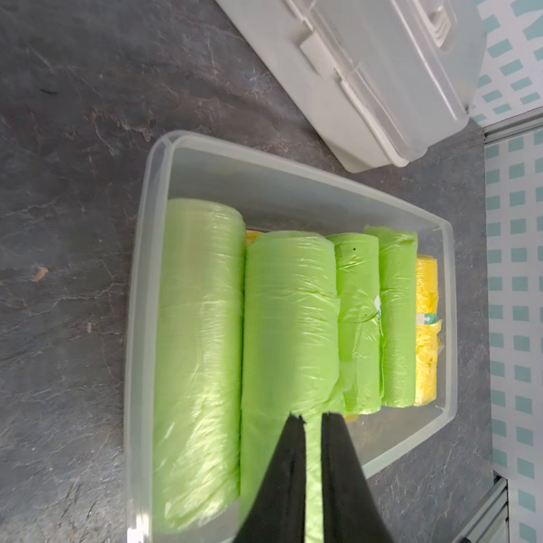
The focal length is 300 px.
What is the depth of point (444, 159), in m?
0.533
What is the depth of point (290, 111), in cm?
30.5
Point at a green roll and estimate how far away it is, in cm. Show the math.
Location: (197, 376)
Edge pixels: (156, 366), (240, 368)
Size in the image = √((240 − 156)² + (368 − 366)²) = 84 px
Real size ≈ 3.8 cm
Distance from the camera = focal length × real size / size in the image = 300 × 3.8 / 84 = 13.6 cm
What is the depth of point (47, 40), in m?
0.183
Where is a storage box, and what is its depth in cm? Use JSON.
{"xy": [212, 161], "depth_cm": 15.7}
